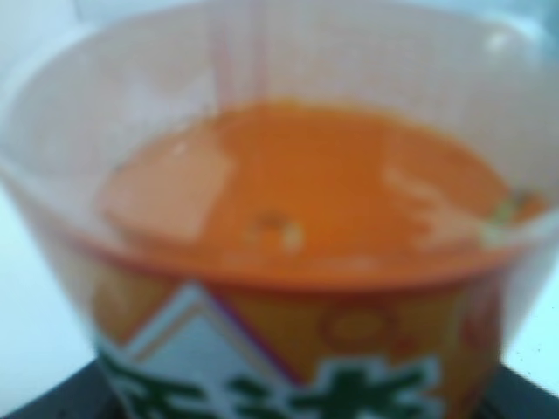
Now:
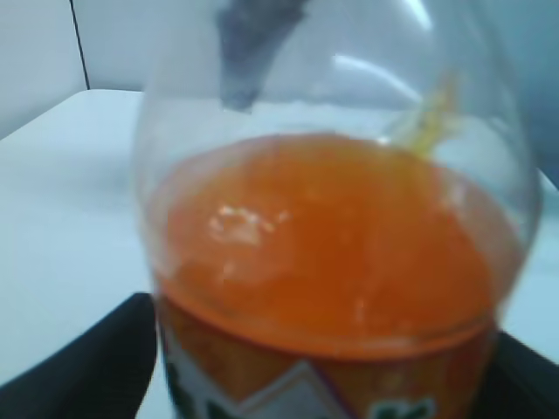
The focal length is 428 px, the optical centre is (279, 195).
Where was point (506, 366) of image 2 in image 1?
on the gripper
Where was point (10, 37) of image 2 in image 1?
out of view
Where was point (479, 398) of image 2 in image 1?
on the gripper
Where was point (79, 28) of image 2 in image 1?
out of view
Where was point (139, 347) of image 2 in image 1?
on the gripper
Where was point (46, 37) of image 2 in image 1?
out of view
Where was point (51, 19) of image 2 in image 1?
out of view
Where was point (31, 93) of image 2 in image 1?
[17, 37]
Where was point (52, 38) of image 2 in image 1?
out of view
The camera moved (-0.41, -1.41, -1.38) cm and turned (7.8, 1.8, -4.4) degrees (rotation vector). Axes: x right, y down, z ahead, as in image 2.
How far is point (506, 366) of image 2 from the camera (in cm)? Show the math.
Match in image 1: it moves with the camera, so can't triangulate
Depth ≈ 8.0 cm
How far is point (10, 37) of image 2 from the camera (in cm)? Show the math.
Match in image 1: out of view, so can't triangulate
Depth ≈ 49.3 cm
